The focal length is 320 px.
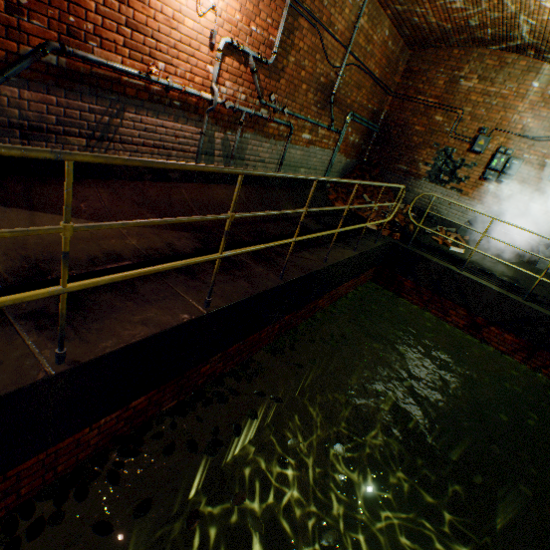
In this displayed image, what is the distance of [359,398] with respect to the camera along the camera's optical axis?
9.02 metres

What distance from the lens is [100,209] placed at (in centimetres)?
350

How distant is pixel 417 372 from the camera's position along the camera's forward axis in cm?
814

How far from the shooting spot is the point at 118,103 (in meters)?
3.58

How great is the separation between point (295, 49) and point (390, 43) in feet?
12.8

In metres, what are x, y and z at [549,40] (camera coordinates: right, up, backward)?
(5.44, 4.67, -6.22)

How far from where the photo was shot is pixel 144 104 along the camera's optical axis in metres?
3.82

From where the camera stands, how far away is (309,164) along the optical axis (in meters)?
7.56

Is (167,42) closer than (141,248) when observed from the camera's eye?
No

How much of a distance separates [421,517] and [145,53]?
9.78 m

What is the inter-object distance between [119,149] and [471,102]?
28.6 ft

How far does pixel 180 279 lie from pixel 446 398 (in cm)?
747

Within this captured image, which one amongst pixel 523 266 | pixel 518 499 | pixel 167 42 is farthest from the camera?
pixel 523 266

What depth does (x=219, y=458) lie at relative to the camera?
578 cm

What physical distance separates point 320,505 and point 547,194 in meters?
8.87

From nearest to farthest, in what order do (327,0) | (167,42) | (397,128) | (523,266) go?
1. (167,42)
2. (327,0)
3. (523,266)
4. (397,128)

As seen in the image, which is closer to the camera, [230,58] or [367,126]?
[230,58]

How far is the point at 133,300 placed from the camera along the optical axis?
2765 mm

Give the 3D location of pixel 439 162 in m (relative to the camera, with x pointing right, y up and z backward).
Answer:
(4.59, 3.15, -8.84)

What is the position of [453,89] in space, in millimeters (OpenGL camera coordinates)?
(4716, 4928, -8295)

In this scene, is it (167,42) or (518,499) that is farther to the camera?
(518,499)

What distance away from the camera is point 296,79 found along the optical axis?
571 centimetres

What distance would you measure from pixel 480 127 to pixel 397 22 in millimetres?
3345
